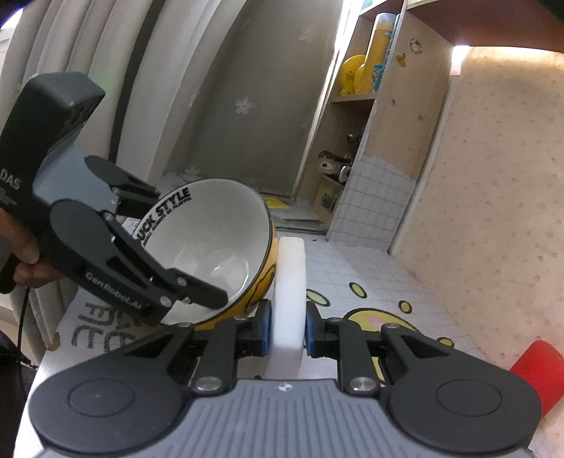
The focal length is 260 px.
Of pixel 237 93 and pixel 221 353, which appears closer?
pixel 221 353

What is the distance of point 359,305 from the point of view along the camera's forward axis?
285 mm

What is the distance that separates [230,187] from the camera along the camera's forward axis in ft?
0.582

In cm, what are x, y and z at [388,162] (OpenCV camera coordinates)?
(17.1, -13.6, 39.5)

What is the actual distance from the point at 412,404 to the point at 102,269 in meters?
0.132

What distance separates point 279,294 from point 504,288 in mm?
313

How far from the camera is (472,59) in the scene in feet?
0.924

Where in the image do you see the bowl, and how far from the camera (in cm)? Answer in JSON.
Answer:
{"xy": [208, 247], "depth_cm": 19.4}

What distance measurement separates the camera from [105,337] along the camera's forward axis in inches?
5.61

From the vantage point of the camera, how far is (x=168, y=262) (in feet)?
0.646

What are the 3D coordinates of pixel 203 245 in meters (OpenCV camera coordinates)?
(-0.063, 0.001, 0.194)

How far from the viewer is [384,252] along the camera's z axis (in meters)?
0.475

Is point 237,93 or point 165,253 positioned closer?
point 165,253

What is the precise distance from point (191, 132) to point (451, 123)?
0.506 metres

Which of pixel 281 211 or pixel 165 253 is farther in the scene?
pixel 281 211

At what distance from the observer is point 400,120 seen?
0.365 meters

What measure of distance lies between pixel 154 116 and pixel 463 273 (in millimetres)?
481

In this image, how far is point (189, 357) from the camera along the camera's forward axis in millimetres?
77
